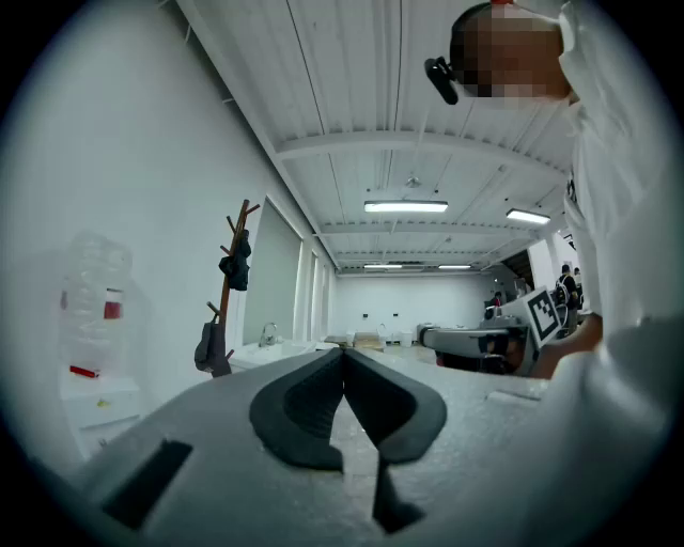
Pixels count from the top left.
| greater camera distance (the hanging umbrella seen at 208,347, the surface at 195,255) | The surface at 195,255. |
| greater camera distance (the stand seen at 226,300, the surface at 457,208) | The surface at 457,208. |
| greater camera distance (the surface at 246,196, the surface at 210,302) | The surface at 246,196. |
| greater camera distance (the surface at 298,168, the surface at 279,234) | The surface at 279,234. |
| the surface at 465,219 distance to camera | 2.72 meters. |
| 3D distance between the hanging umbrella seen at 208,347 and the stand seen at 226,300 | 0.21 meters. |
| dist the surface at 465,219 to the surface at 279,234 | 3.48 meters. |
